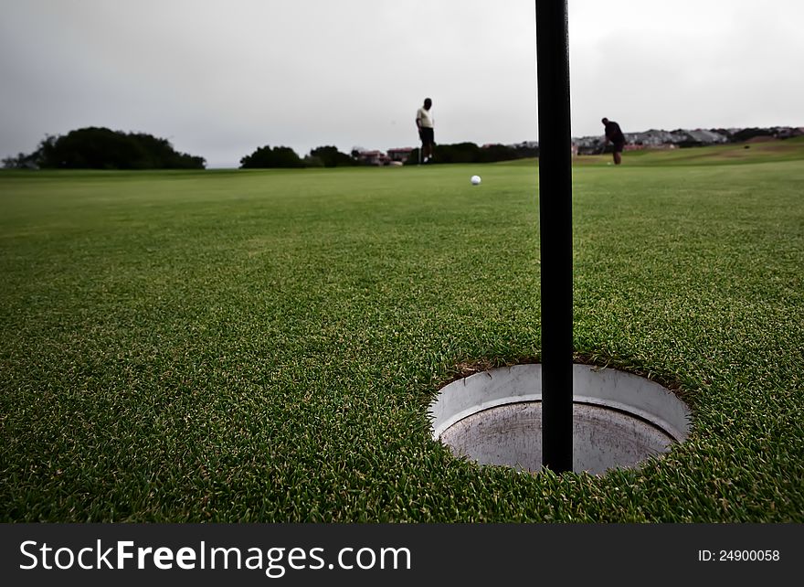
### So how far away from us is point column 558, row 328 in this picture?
About 0.185 meters

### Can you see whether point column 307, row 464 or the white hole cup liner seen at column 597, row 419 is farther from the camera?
The white hole cup liner seen at column 597, row 419

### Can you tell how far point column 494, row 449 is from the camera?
About 0.280 meters

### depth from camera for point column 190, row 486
About 0.190 meters

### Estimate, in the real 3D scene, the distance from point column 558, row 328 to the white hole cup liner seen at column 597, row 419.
About 0.100 meters

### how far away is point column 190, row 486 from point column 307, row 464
About 0.035 meters

